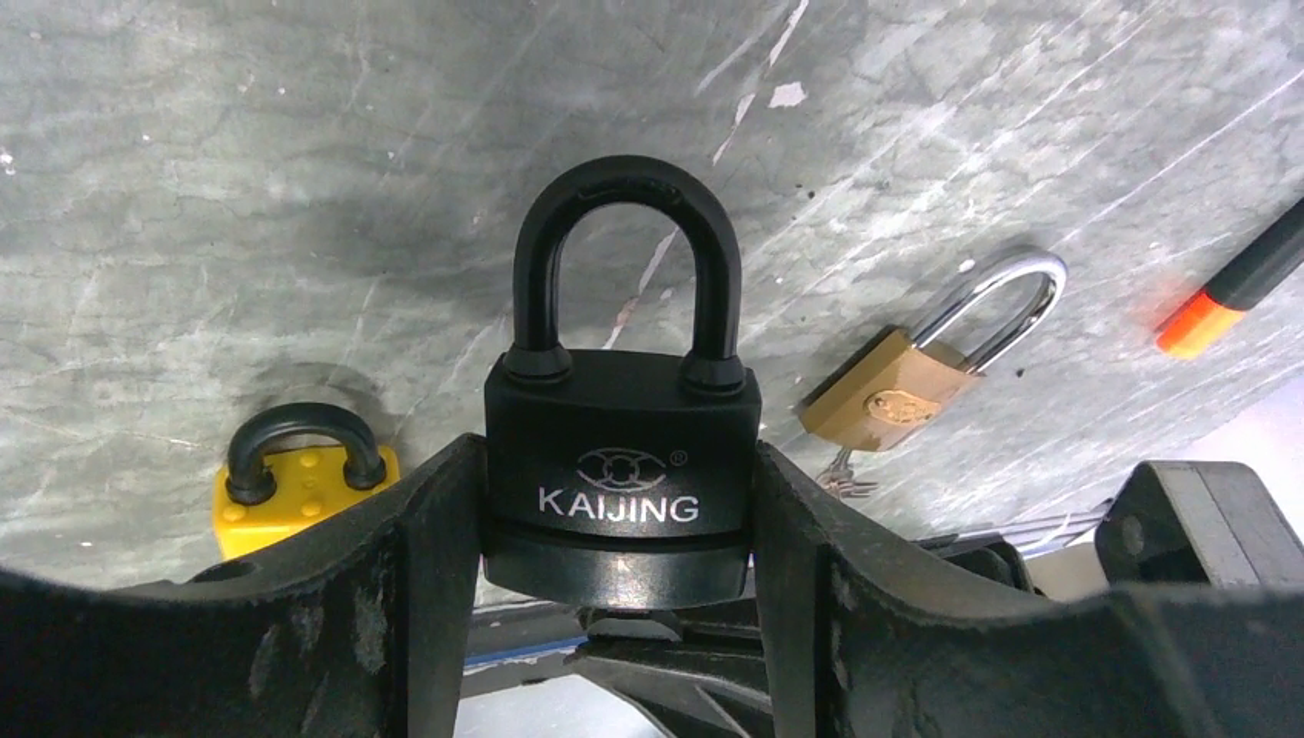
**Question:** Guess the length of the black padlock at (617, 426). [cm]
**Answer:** 8.3 cm.

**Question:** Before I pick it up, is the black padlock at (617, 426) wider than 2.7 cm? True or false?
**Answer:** True.

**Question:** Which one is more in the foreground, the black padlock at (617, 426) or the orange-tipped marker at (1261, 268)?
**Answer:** The black padlock.

